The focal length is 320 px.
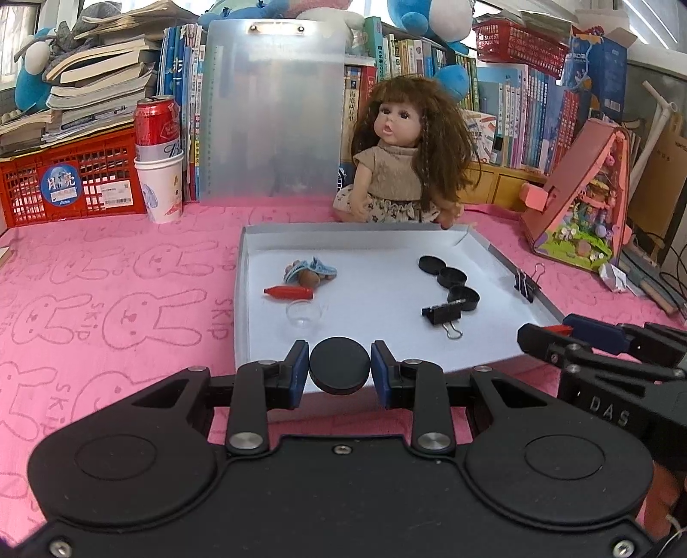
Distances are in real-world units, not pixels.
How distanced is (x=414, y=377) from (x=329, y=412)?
11.5 centimetres

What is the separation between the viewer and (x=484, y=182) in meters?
0.57

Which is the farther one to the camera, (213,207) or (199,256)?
(213,207)

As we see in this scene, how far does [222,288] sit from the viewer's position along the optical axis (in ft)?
1.00

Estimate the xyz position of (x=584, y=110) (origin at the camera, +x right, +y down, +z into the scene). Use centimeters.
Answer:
(57.0, -37.9, 52.0)

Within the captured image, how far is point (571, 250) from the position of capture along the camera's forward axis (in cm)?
43.1

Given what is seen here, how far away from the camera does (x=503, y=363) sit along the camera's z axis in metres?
0.21

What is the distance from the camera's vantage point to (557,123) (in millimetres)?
557

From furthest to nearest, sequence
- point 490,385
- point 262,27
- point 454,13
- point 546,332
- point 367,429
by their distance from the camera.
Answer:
point 454,13 → point 262,27 → point 367,429 → point 546,332 → point 490,385

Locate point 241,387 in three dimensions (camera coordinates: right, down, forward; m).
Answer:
(-0.028, 0.032, 0.082)

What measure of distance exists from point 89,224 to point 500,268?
2.014ft

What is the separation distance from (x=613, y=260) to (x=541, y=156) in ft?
1.04

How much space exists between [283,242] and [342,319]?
5.27 inches

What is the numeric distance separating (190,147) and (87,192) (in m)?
0.21

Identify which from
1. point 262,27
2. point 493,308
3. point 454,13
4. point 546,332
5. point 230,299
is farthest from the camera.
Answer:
point 454,13

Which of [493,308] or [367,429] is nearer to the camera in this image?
[367,429]

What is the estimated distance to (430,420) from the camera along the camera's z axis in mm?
68

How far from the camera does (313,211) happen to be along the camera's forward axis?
0.48m

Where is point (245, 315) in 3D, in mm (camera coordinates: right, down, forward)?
(-84, 38, 267)

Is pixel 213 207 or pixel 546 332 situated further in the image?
pixel 213 207

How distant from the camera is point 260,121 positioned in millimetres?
455

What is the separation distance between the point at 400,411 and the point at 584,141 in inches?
19.96

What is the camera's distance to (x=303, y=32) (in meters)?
0.40
